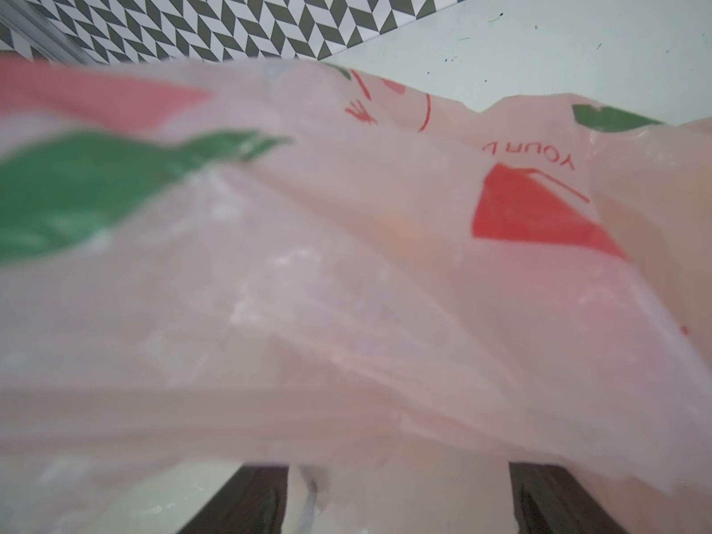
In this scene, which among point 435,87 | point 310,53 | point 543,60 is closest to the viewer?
point 543,60

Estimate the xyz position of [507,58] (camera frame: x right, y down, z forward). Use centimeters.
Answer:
(12.5, -16.0, 23.9)

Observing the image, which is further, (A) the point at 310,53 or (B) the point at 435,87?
(A) the point at 310,53

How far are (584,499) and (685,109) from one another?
21.7 centimetres

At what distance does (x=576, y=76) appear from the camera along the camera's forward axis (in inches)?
7.89

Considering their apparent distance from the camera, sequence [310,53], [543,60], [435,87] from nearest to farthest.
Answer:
[543,60] < [435,87] < [310,53]

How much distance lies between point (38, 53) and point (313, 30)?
1.395 ft

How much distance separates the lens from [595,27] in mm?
209

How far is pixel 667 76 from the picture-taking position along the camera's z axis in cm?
16.9

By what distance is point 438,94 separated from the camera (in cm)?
26.2

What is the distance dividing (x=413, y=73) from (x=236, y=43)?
264 mm

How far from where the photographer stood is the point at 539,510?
0.07 m

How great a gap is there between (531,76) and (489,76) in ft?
0.11

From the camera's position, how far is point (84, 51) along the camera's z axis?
1.641ft

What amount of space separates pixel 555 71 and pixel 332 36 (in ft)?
0.90

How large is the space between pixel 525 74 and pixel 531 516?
26.6 cm

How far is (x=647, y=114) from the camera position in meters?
0.17

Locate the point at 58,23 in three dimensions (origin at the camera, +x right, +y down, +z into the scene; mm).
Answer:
(-415, -319, 477)

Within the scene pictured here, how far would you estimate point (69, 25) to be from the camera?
18.60 inches

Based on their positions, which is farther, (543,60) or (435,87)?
(435,87)

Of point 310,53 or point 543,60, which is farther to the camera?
point 310,53

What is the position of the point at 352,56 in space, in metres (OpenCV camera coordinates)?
(-0.002, -0.234, 0.365)

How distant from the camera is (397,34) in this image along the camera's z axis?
33.5cm
